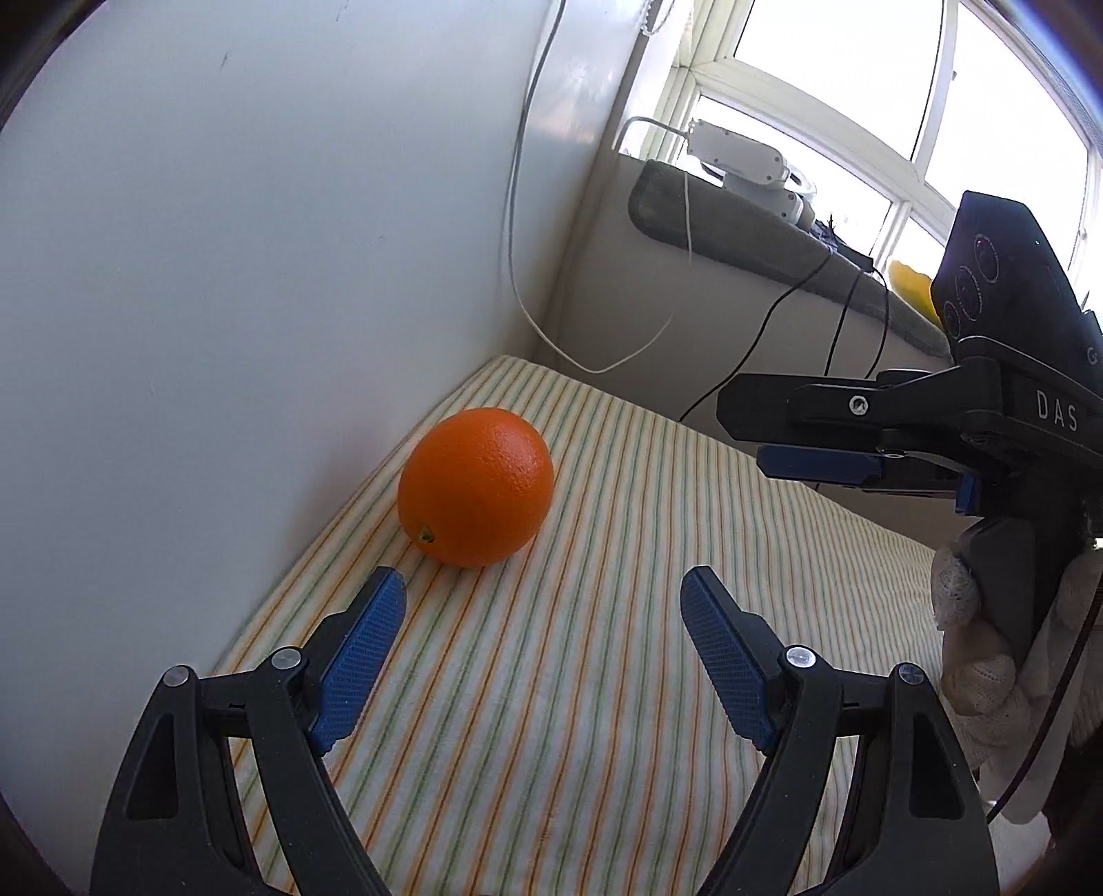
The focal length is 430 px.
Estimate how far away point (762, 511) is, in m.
0.271
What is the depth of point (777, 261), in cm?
35.2
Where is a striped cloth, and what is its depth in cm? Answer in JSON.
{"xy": [621, 690], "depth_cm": 15.4}
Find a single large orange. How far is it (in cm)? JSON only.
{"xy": [476, 486], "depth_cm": 15.3}
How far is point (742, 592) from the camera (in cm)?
21.3
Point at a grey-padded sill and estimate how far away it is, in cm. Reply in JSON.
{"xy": [745, 235], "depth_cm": 35.1}
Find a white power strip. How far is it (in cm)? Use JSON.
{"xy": [745, 159], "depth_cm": 32.9}
